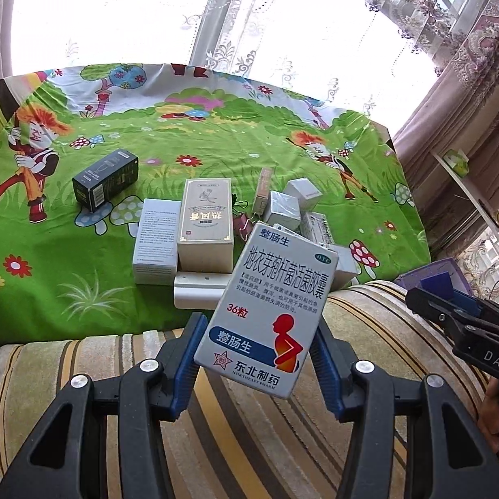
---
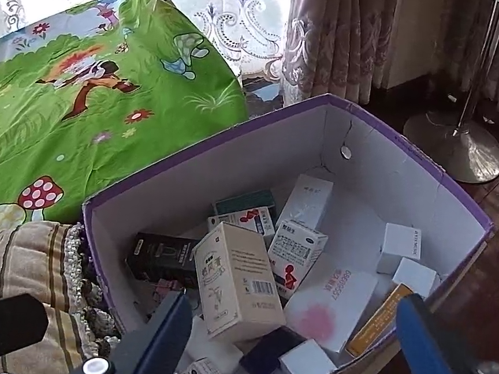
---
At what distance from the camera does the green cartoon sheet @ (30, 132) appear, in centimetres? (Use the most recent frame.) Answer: about 38.0 cm
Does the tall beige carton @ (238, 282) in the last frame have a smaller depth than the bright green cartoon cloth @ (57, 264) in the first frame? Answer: nope
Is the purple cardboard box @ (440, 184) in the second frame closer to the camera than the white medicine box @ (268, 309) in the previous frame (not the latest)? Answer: nope
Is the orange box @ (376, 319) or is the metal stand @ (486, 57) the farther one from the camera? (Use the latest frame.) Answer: the metal stand
